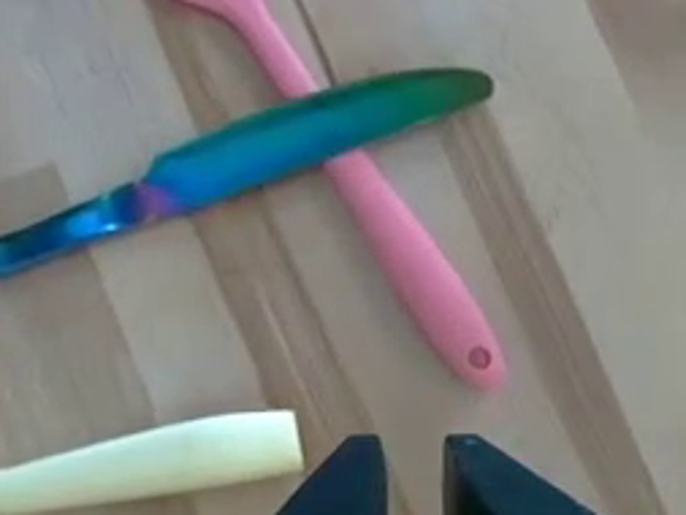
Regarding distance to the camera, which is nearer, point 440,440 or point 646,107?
point 440,440

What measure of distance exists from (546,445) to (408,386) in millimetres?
46

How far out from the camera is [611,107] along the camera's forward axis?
0.285 meters

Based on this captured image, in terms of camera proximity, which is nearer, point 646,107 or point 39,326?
point 39,326

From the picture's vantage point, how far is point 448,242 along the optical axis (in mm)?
275

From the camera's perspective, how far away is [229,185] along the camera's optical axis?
0.266m

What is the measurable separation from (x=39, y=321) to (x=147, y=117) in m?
0.070

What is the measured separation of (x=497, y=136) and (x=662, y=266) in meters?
0.066

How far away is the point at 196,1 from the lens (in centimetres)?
28.0

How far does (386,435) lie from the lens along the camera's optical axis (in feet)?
0.864

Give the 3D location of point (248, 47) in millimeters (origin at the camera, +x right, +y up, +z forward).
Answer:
(-29, 65, 282)

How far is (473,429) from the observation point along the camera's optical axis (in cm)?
26.5

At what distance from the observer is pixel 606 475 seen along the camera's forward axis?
0.265m

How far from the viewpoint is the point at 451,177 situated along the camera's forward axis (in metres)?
0.278

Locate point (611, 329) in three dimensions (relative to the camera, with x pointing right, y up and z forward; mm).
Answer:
(83, -22, 273)

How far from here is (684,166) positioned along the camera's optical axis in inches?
11.15

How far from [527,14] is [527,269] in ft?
0.270

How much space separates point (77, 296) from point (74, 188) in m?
0.033

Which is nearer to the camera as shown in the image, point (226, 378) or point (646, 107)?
point (226, 378)

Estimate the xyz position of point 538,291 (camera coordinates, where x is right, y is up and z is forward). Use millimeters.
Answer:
(60, -11, 274)

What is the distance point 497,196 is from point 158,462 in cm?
13.0
